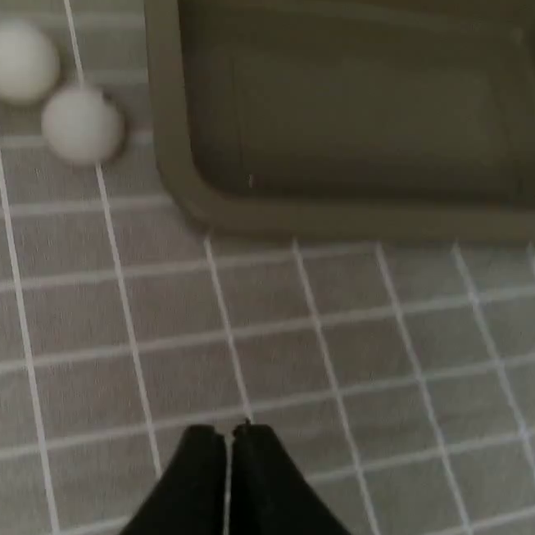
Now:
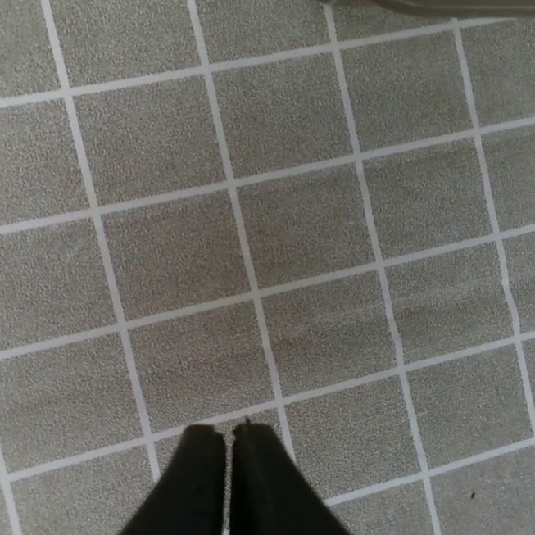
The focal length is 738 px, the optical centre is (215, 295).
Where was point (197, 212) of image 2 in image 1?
[106, 367]
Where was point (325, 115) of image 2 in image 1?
[204, 304]
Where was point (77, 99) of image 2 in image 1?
[24, 288]
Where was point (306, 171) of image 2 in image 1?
[190, 342]
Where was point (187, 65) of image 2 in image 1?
[105, 268]
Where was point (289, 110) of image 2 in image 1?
[177, 299]
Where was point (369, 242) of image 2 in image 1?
[238, 395]
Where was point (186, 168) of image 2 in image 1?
[100, 336]
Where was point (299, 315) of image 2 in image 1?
hidden
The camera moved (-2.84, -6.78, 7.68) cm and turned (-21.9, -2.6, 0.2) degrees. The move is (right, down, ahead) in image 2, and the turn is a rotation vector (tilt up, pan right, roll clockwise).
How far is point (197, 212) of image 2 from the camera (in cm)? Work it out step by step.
Match in image 1: (106, 367)
Lens distortion: small
Without the rotation = (106, 367) rotated by (21.9, 2.6, -0.2) degrees = (137, 80)
Disparity in y = 80 − 212 = -132 px
Pixels from centre = 80 − 295 = -215 px
Depth = (focal length × move down − pixels from centre × move ahead) ÷ disparity = (738 × (-6.78) − (-215) × 7.68) ÷ (-132) = (-5003.64 − (-1651.2)) ÷ (-132) = -3352.44 ÷ (-132) = 25.4 cm
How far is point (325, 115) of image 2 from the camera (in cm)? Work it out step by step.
Match in image 1: (204, 304)
Lens distortion: small
Without the rotation = (204, 304) rotated by (21.9, 2.6, -0.2) degrees = (238, 9)
Disparity in y = 9 − 115 = -106 px
Pixels from centre = 9 − 295 = -286 px
Depth = (focal length × move down − pixels from centre × move ahead) ÷ disparity = (738 × (-6.78) − (-286) × 7.68) ÷ (-106) = (-5003.64 − (-2196.48)) ÷ (-106) = -2807.16 ÷ (-106) = 26.5 cm
